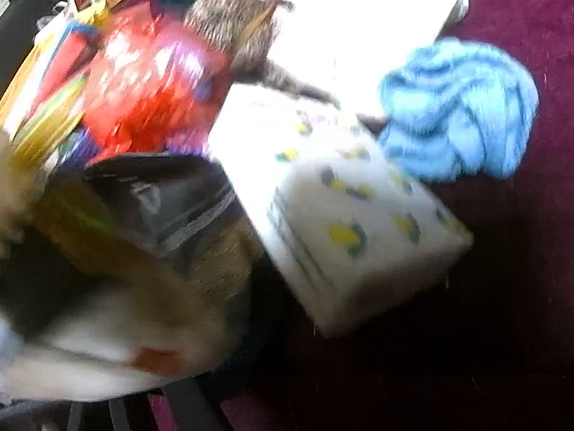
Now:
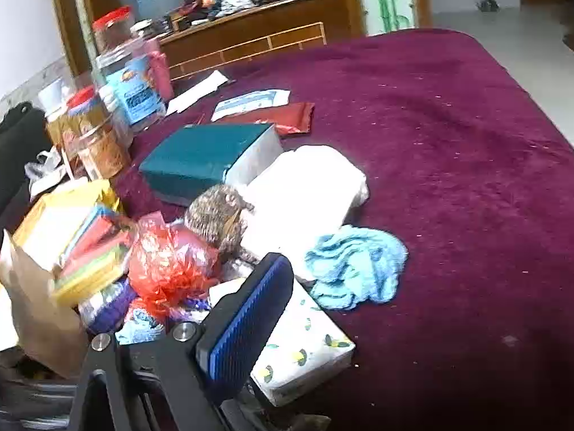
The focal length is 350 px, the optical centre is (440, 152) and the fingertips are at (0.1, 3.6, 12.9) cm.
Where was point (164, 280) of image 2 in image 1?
[127, 105]
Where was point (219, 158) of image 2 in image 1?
out of view
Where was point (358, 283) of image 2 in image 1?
[473, 139]
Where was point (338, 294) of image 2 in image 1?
[429, 153]
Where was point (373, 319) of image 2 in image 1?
[482, 207]
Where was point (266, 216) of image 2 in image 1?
[311, 21]
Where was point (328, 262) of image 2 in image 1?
[423, 96]
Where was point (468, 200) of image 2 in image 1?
out of view
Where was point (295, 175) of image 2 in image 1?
out of view
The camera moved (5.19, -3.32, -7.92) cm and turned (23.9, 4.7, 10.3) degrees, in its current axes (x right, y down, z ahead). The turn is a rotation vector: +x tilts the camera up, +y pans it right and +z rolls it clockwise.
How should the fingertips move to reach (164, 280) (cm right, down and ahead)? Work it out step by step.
Same point in image 1: (127, 105)
Lens distortion: too large to triangulate
Depth by eye ≈ 14.0 cm
Right of the camera ≈ -15.4 cm
Down from the camera ≈ 7.1 cm
Offset = (right, down, depth) - fingertips = (-15.4, 7.1, 14.0) - (0.1, 3.6, 12.9) = (-15.5, 3.5, 1.1) cm
Between the fingers? no
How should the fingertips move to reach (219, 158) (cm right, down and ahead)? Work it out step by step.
Same point in image 1: out of view, so can't triangulate
Depth by eye ≈ 26.1 cm
Right of the camera ≈ -19.4 cm
Down from the camera ≈ 0.5 cm
Offset = (right, down, depth) - fingertips = (-19.4, 0.5, 26.1) - (0.1, 3.6, 12.9) = (-19.5, -3.1, 13.2) cm
Between the fingers? no
